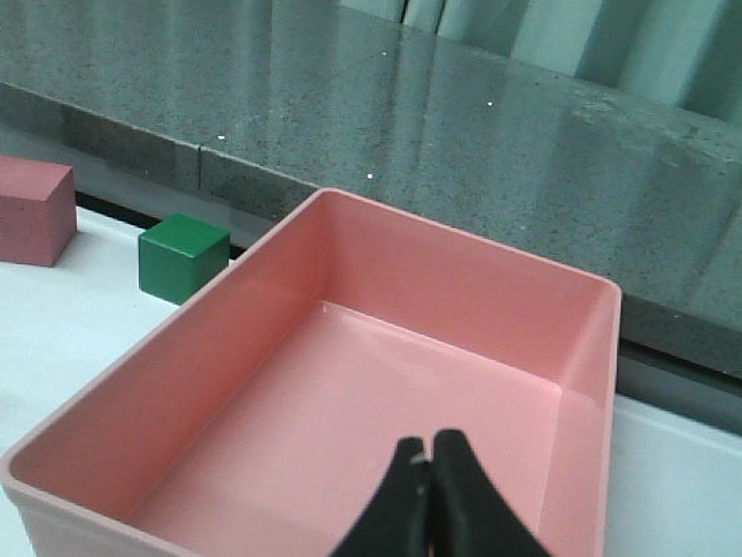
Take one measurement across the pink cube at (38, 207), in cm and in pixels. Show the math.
Actual size ≈ 8.1 cm
Edge pixels: (38, 162), (38, 265)
Size in pixels = 265 − 162 = 103 px
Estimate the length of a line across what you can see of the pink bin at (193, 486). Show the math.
Actual size ≈ 30.5 cm
Edge pixels: (13, 449), (615, 369)
Size in pixels = √((615 − 13)² + (449 − 369)²) = 607 px
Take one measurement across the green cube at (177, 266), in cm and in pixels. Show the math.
Actual size ≈ 6.6 cm
Edge pixels: (166, 300), (193, 219)
Size in pixels = √((193 − 166)² + (300 − 219)²) = 85 px
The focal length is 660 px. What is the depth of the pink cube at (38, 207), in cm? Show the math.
Distance from the camera = focal length × actual size ÷ size in pixels = 660 × 8.1 ÷ 103 = 51.9 cm
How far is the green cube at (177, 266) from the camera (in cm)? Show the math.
Distance from the camera = focal length × actual size ÷ size in pixels = 660 × 6.6 ÷ 85 = 51.2 cm
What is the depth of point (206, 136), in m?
0.542
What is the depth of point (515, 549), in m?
0.077
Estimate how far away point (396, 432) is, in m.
0.440
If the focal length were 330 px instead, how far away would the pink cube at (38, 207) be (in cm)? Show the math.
Distance from the camera = focal length × actual size ÷ size in pixels = 330 × 8.1 ÷ 103 = 26.0 cm
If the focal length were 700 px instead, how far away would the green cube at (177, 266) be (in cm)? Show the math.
Distance from the camera = focal length × actual size ÷ size in pixels = 700 × 6.6 ÷ 85 = 54.4 cm
